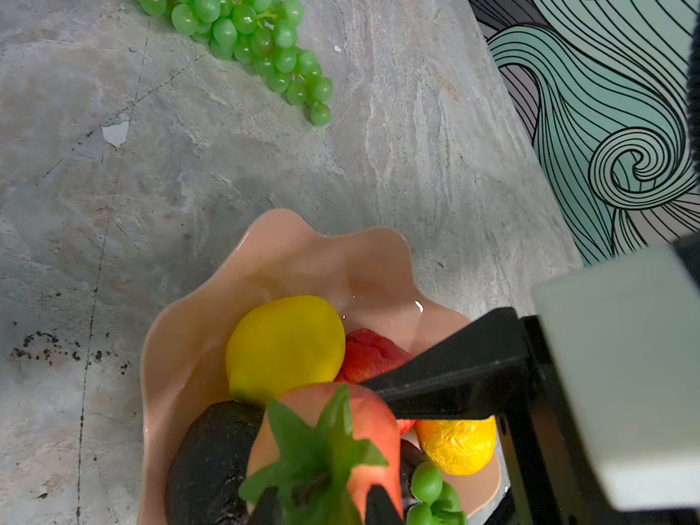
In the direction the gripper is pointing, how far off is the salmon-pink fruit bowl at (283,261)? Use inches. Answer: 6.7 in more.
Along the line the hand is pointing, how far ahead of the fingertips does the yellow lemon at (287,341) lie? Use inches. Answer: 4.4 in or so.
what's the side-to-side gap from the fingers to the red fruit at (373,355)
Use inches. Answer: Just about 1.4 in to the right.
Is the closest approach of the TCP's axis to the salmon-pink fruit bowl at (283,261) within 0.5 in? Reply YES or NO. Answer: NO.
The red fruit at (373,355) is how far from the camera? Use inches. Answer: Looks like 9.4 in.
Estimate the left/right move needed to align the gripper with the yellow lemon at (287,341). Use inches. Answer: Probably 0.7 in to the left.
